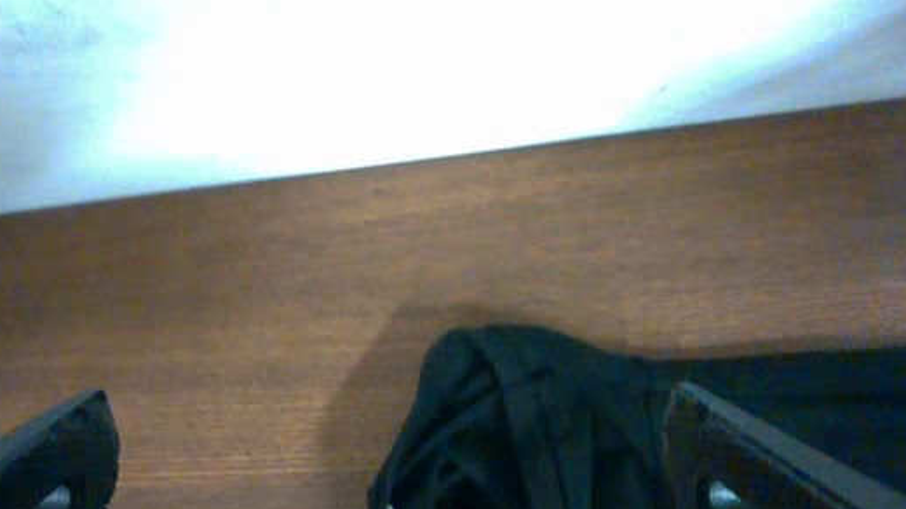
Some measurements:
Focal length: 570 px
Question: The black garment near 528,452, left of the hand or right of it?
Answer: right

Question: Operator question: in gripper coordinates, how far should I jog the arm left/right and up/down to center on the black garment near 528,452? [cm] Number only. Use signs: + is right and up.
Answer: (5.6, -11.7)

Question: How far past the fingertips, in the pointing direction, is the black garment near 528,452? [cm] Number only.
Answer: 9.6

